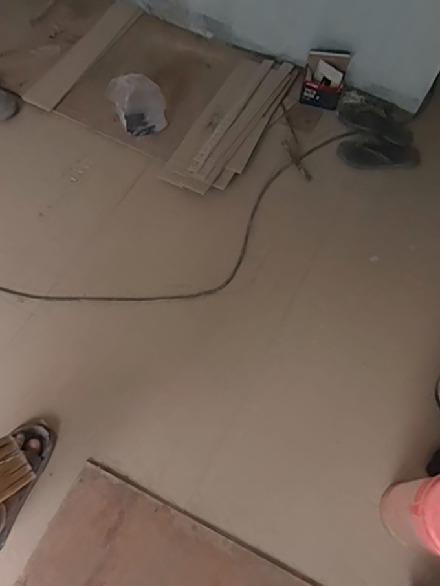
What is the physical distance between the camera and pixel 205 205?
4.415 ft

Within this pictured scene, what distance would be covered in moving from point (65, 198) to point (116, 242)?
0.22 metres

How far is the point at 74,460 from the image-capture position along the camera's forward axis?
3.480ft

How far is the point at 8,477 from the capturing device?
50.1 cm

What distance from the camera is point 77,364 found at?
1178 mm

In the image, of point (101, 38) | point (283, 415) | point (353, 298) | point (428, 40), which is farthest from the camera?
point (101, 38)

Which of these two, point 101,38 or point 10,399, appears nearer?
point 10,399

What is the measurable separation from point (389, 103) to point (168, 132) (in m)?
0.74

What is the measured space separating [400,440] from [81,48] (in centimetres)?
160.1

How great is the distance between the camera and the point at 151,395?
3.721 ft

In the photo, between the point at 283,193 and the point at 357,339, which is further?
the point at 283,193

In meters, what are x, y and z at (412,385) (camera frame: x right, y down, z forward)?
(0.488, 0.236, 1.138)

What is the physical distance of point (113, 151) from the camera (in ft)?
4.67

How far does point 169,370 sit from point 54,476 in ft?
1.19

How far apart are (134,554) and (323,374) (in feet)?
1.99

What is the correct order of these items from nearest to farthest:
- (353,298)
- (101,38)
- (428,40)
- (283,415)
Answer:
(283,415)
(353,298)
(428,40)
(101,38)

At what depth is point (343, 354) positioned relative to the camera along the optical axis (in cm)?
118.3

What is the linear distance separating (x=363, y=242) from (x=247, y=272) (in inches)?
14.32

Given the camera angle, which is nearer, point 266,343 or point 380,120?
point 266,343

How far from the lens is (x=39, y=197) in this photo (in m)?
1.37

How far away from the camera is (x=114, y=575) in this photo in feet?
3.12

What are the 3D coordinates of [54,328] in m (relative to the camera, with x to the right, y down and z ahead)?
(-0.448, 0.096, 1.216)

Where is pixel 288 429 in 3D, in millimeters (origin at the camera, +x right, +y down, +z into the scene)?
(169, 338, 1113)
